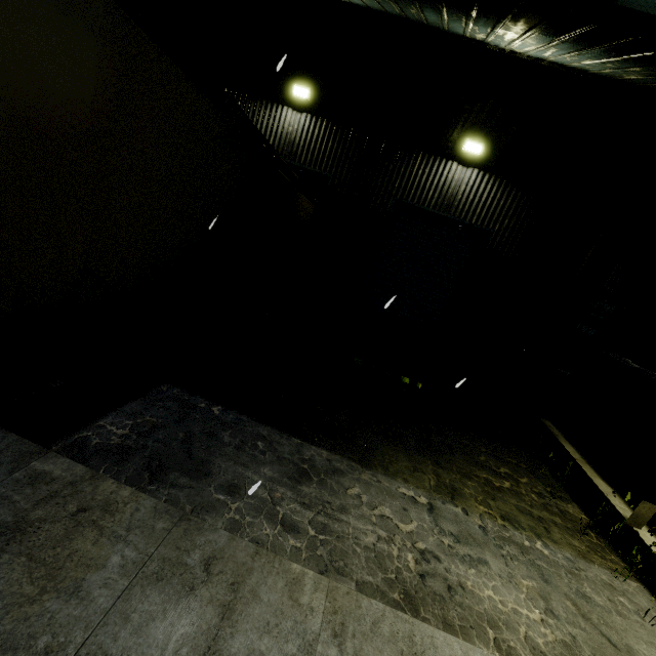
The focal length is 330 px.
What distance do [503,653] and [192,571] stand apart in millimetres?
2914

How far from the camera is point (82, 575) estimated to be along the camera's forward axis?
2.04 metres

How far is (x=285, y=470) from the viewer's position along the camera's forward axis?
4.24m

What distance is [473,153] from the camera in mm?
8914

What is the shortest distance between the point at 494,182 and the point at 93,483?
34.6ft

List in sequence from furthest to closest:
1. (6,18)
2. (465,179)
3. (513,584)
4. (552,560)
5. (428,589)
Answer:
1. (465,179)
2. (552,560)
3. (513,584)
4. (428,589)
5. (6,18)

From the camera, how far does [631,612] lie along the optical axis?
3984mm

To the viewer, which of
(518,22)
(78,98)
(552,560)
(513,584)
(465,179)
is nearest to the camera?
(78,98)

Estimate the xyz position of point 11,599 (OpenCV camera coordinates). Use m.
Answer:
(-1.77, 1.52, 1.84)

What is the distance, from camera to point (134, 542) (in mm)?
2311

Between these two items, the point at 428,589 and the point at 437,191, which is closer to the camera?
the point at 428,589

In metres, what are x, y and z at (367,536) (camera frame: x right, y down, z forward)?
(0.44, 2.35, 3.69)

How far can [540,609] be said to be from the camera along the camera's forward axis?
140 inches

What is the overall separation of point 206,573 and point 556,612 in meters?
3.86

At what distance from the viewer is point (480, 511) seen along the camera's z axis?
190 inches

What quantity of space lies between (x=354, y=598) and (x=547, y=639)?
7.86 ft

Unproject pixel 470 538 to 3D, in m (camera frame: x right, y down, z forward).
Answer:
(1.85, 2.72, 4.23)

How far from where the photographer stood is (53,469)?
2602 mm

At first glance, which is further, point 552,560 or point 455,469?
point 455,469

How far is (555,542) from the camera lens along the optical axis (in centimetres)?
476

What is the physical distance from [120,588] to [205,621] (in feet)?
1.87

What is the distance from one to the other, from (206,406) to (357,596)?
3348mm
